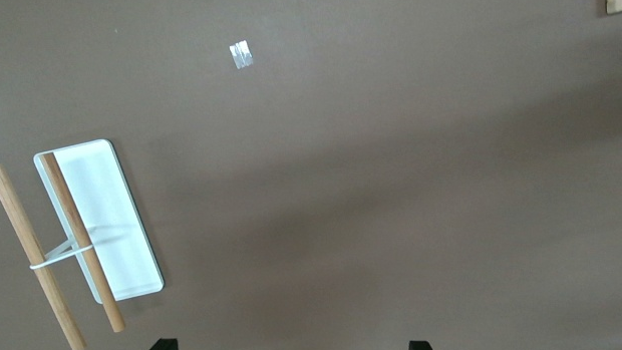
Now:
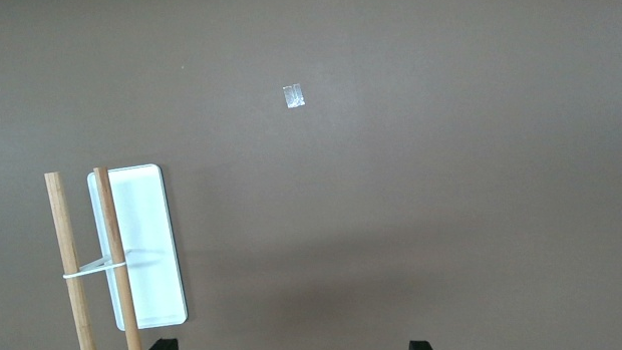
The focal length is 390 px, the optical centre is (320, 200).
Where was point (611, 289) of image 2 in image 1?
[553, 216]
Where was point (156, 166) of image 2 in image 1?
[106, 141]
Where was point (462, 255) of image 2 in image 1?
[421, 199]
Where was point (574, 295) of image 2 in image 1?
[521, 224]
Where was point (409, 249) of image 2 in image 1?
[371, 198]
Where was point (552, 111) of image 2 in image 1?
[501, 52]
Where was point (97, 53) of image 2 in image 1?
[14, 20]
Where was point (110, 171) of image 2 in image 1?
[58, 153]
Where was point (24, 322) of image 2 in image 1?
out of view
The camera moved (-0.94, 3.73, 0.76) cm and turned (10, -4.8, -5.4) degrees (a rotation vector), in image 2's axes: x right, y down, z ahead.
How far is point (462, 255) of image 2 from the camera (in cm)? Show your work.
Match in image 1: (421, 199)
Lens distortion: small
With the camera's turn undone = (421, 199) rotated by (-10, 4.8, 5.4) degrees = (455, 280)
Shift in y = 280 - 255 = 25 px
Pixels from centre = 280 - 200 = 80 px
Depth = (focal length * move down - pixels from centre * move ahead) / shift = (390 * 3.73 - 80 * 0.76) / 25 = (1454.7 - 60.8) / 25 = 1393.9 / 25 = 55.8 cm
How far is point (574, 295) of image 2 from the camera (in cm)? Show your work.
Match in image 1: (521, 224)
Lens distortion: small
With the camera's turn undone = (521, 224) rotated by (-10, 4.8, 5.4) degrees = (565, 319)
Shift in y = 319 - 295 = 24 px
Pixels from centre = 319 - 200 = 119 px
Depth = (focal length * move down - pixels from centre * move ahead) / shift = (390 * 3.73 - 119 * 0.76) / 24 = (1454.7 - 90.44) / 24 = 1364.26 / 24 = 56.8 cm
